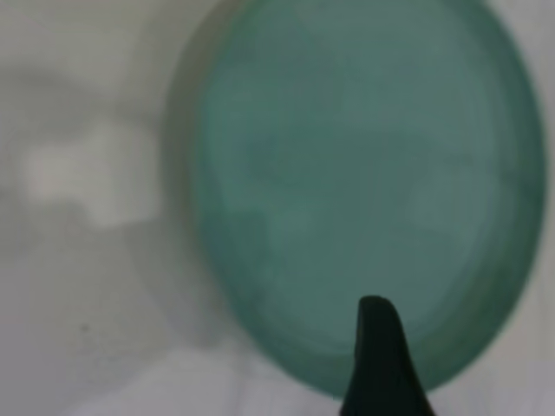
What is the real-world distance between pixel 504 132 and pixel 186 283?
7.79 inches

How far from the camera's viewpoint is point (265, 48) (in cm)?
22.7

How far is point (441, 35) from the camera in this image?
274mm

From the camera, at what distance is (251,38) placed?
22.3cm

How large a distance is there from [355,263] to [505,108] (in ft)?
0.420

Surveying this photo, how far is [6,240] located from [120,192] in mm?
42

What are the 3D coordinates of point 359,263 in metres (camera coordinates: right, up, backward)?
(0.037, -0.024, -0.260)

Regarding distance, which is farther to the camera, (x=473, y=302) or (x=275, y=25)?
(x=473, y=302)

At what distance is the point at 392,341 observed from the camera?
10.2 centimetres

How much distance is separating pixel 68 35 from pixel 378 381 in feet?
0.538

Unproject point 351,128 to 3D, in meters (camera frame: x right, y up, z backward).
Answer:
(0.032, 0.041, -0.252)

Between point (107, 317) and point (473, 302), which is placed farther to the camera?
point (473, 302)

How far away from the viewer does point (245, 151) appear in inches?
8.86

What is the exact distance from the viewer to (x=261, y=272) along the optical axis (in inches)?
9.15

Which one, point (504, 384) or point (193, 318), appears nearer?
point (193, 318)

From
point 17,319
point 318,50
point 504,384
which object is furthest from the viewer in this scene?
point 504,384

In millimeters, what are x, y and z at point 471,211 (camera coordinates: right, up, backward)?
(104, 2, -295)

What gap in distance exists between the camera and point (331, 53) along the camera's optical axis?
0.798ft

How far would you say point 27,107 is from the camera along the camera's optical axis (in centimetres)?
18.4

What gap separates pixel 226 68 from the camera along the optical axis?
0.716ft

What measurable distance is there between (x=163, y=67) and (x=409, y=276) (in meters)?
0.160

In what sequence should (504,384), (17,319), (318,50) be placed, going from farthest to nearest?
(504,384), (318,50), (17,319)

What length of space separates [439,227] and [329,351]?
9.1 cm
